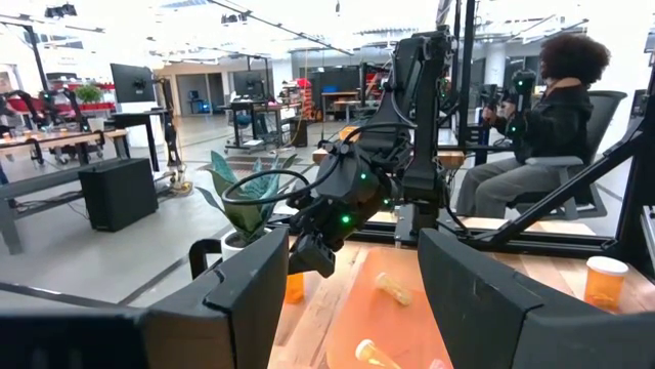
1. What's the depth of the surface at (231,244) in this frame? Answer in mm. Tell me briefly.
The camera sees the surface at (231,244) at a depth of 615 mm.
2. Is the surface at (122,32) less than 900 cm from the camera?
Yes
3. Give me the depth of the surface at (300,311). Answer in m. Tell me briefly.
The camera is separated from the surface at (300,311) by 0.531 m.
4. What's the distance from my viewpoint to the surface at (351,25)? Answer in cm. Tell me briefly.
From the lens, the surface at (351,25) is about 512.8 cm away.
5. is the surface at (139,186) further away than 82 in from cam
Yes
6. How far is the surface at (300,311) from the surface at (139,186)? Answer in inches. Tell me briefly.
The surface at (300,311) and the surface at (139,186) are 138.3 in apart.
